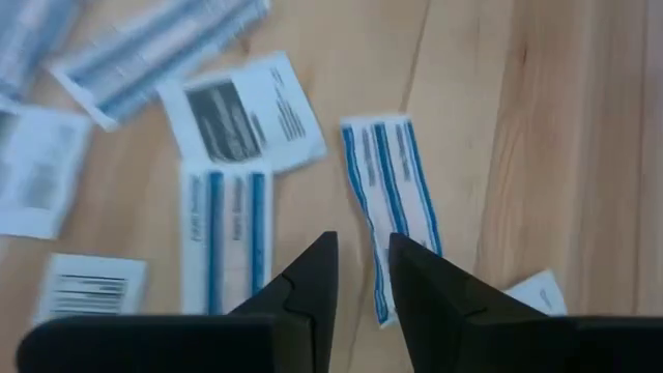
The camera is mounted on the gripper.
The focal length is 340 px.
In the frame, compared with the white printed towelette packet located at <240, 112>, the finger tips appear lower.
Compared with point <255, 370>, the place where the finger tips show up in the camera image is higher.
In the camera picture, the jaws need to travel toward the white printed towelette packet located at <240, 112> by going up.
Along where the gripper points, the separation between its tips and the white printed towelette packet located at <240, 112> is 5 centimeters.
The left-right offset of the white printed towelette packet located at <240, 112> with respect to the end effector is 5 centimeters to the left.
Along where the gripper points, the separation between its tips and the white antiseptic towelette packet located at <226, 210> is 3 centimeters.
